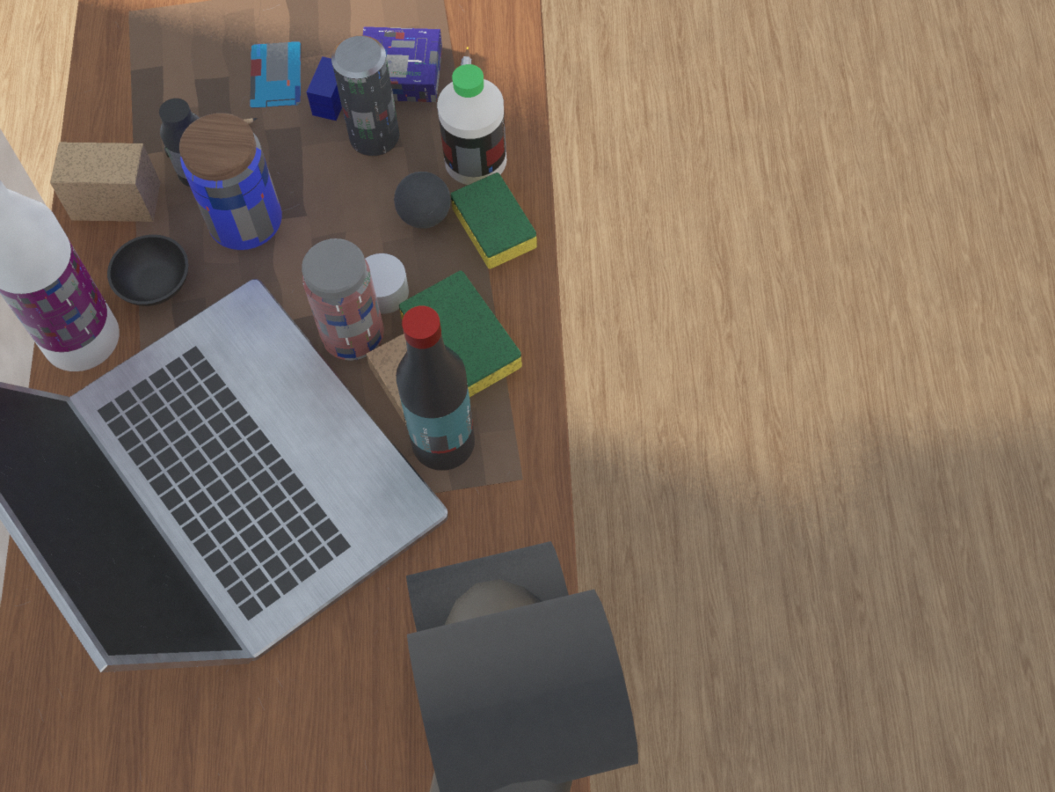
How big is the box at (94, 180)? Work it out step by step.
Physical size ≈ 10.9 cm
Edges: (50, 180), (160, 182)
Size in pixels = sqrt((160 - 50)^2 + (182 - 180)^2) = 110 px
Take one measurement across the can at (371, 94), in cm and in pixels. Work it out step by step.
Physical size ≈ 5.0 cm
Edges: (341, 101), (391, 90)
Size in pixels = sqrt((391 - 341)^2 + (101 - 90)^2) = 51 px
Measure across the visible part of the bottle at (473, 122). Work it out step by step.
Physical size ≈ 6.2 cm
Edges: (440, 127), (503, 119)
Size in pixels = sqrt((503 - 440)^2 + (127 - 119)^2) = 64 px
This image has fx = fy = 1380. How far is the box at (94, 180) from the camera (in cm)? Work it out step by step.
Depth = focal length * physical size / size in pixels = 1380 * 10.9 / 110 = 136.7 cm
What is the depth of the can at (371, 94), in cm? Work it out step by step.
Depth = focal length * physical size / size in pixels = 1380 * 5.0 / 51 = 135.3 cm
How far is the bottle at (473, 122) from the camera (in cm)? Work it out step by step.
Depth = focal length * physical size / size in pixels = 1380 * 6.2 / 64 = 133.7 cm
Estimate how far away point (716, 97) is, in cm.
250.2
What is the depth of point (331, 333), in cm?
129.0
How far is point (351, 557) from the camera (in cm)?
124.0
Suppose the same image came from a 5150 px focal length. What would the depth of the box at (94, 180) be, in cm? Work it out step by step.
Depth = focal length * physical size / size in pixels = 5150 * 10.9 / 110 = 510.3 cm
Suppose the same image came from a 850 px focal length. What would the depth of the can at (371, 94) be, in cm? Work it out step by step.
Depth = focal length * physical size / size in pixels = 850 * 5.0 / 51 = 83.3 cm
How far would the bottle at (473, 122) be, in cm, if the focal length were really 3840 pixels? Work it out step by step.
Depth = focal length * physical size / size in pixels = 3840 * 6.2 / 64 = 372.0 cm
